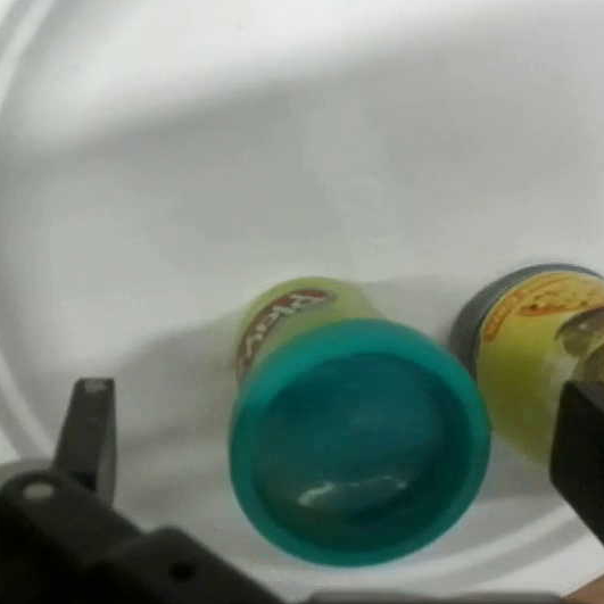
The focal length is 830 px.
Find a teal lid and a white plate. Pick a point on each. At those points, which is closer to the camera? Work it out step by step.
Teal lid: pixel (362, 428), depth: about 16.0 cm
White plate: pixel (402, 87), depth: about 18.8 cm
Comparison: 16.0 < 18.8
Answer: teal lid
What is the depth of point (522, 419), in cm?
17.6
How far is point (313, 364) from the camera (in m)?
0.153
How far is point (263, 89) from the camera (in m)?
0.187
